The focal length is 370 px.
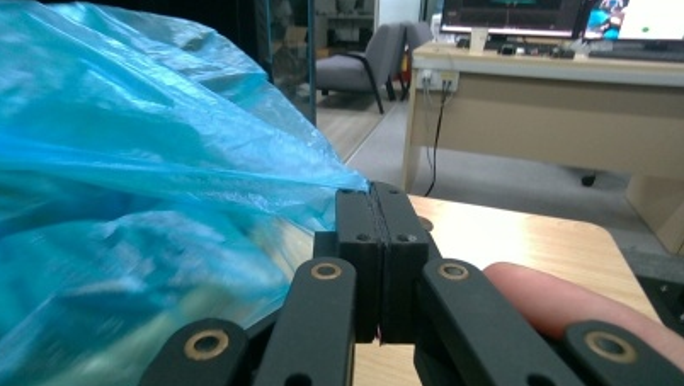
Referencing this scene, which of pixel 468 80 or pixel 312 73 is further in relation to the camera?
pixel 312 73

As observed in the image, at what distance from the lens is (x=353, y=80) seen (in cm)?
340.3

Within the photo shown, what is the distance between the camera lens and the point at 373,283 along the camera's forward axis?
0.267 feet

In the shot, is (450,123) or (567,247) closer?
(567,247)

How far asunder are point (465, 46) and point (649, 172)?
3.072ft

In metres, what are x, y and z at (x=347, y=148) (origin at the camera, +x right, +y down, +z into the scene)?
(0.042, -0.311, 2.600)

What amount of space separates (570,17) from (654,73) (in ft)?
1.850

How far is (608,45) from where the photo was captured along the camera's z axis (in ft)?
5.539

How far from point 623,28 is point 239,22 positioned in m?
1.677

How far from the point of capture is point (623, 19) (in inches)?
64.91

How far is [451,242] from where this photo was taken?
47.2 cm

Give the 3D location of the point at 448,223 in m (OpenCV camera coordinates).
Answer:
(0.147, 0.042, 0.514)

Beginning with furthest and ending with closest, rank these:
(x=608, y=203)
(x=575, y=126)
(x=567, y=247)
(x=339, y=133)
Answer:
(x=339, y=133) > (x=608, y=203) > (x=575, y=126) > (x=567, y=247)

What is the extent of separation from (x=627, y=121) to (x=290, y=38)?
148.3 cm

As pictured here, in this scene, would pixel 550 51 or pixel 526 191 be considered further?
pixel 526 191

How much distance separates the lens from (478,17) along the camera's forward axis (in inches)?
70.07

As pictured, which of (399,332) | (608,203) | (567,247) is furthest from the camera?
(608,203)

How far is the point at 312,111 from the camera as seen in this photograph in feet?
7.139

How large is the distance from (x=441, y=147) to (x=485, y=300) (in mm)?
1710

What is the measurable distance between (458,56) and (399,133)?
4.660 ft

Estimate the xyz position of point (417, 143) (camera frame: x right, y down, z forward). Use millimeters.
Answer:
(354, -232, 1734)

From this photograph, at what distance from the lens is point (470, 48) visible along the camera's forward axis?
64.48 inches

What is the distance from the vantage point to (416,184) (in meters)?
2.196
